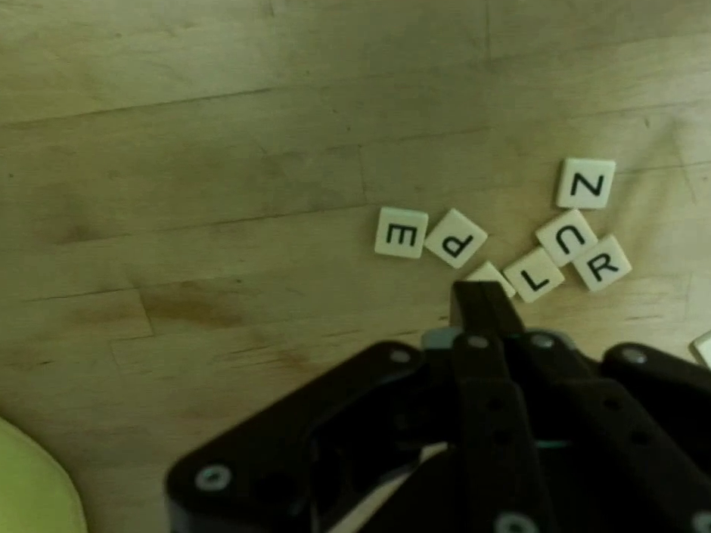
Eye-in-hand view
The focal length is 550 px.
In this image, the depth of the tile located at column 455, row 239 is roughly 21.9 cm.
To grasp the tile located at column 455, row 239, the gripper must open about 1.9 cm.
